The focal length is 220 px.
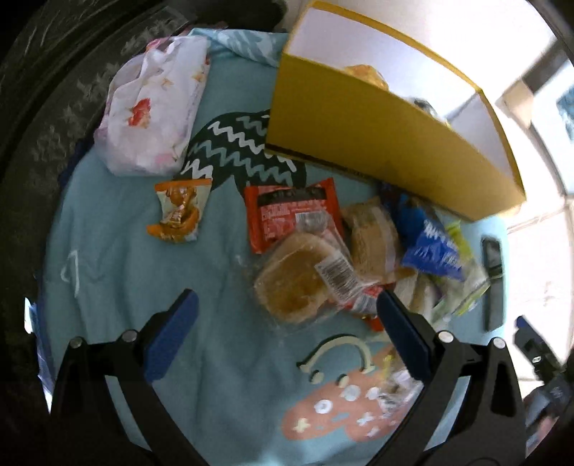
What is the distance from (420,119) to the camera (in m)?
0.13

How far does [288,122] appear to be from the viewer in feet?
0.57

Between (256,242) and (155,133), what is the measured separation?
143 millimetres

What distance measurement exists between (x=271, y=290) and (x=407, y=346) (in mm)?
103

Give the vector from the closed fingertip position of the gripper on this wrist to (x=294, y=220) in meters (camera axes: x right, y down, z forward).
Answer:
(0.008, -0.042, 0.058)

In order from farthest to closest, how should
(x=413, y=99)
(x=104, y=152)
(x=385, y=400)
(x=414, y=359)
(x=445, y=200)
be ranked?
1. (x=413, y=99)
2. (x=445, y=200)
3. (x=385, y=400)
4. (x=104, y=152)
5. (x=414, y=359)

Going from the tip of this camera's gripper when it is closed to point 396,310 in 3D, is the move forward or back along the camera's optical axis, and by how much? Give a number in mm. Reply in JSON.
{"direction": "back", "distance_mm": 45}

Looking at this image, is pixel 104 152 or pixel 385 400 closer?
pixel 104 152

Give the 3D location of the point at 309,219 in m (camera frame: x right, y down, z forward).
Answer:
(0.021, -0.008, 0.191)

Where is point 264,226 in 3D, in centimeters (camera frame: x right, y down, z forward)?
(-1.8, -0.2, 18.6)

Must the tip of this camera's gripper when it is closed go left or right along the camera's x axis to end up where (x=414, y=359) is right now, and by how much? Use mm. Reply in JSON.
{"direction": "right", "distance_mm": 50}

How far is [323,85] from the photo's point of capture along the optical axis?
0.13m

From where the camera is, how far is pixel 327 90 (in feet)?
0.43

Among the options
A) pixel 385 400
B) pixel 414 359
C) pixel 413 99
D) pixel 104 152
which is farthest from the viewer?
pixel 413 99

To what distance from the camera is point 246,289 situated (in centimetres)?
18.5

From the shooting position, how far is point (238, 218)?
0.20 metres

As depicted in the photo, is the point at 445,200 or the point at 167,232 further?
the point at 445,200

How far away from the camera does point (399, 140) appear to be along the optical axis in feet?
0.52

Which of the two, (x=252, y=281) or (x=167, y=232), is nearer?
(x=167, y=232)

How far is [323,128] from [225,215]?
0.384 ft

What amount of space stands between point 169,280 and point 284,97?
179 mm

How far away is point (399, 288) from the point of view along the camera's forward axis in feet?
0.61

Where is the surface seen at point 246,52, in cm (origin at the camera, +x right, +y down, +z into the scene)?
(-5.8, -25.6, 24.3)

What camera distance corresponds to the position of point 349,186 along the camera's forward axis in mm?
231

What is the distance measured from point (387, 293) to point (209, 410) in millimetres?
188

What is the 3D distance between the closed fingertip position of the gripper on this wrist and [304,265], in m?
0.03

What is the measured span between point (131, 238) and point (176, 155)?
91mm
